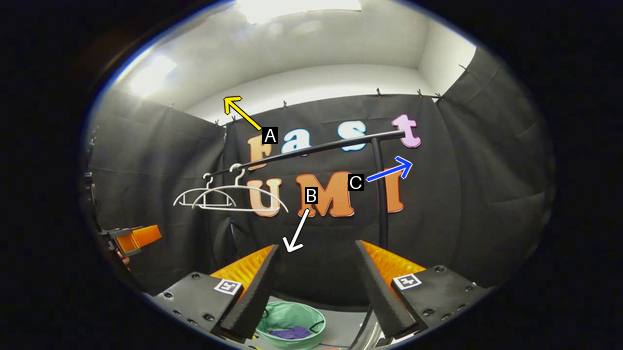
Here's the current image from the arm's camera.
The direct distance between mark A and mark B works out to 113.6 in.
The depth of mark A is 86.3 in.
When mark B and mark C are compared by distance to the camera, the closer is mark C.
